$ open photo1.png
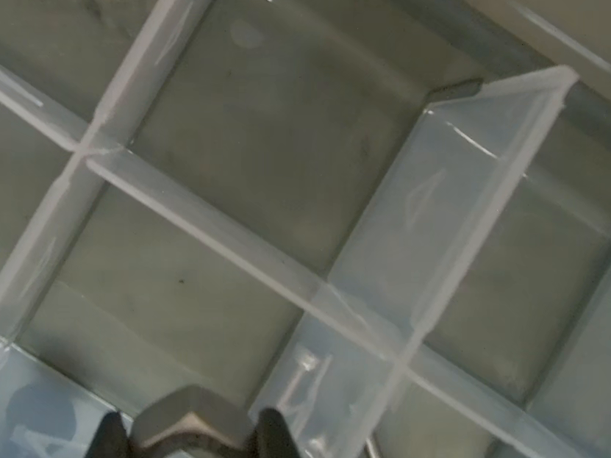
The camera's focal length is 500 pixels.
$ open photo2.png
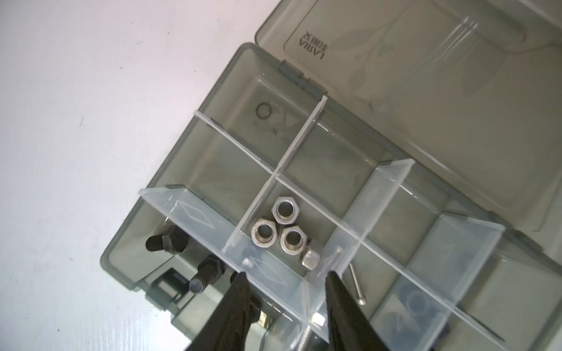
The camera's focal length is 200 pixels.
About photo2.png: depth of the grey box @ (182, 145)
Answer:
Around 15.1 centimetres.
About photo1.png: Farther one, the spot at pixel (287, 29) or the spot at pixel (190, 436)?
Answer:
The spot at pixel (287, 29).
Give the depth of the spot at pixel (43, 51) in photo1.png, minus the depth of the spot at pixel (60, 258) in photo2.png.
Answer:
-6.9 centimetres.
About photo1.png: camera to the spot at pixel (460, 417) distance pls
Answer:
Around 17.4 centimetres.
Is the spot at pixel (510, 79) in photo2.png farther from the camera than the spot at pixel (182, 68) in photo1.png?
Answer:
Yes.
